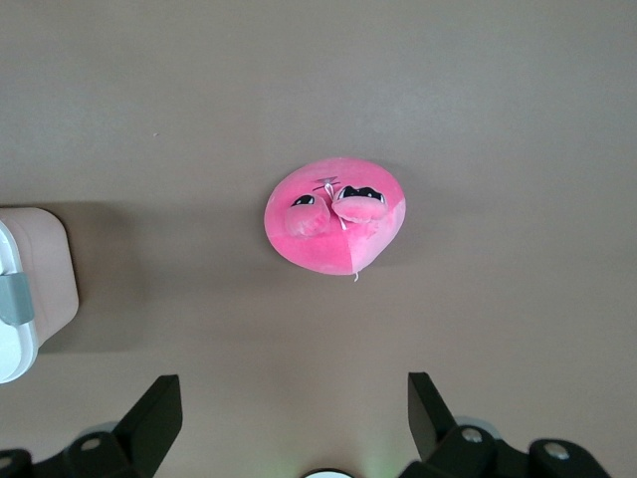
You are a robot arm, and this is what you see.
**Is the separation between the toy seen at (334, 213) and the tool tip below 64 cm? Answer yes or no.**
yes

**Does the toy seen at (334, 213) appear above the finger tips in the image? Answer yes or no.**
yes

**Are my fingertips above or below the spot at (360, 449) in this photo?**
above

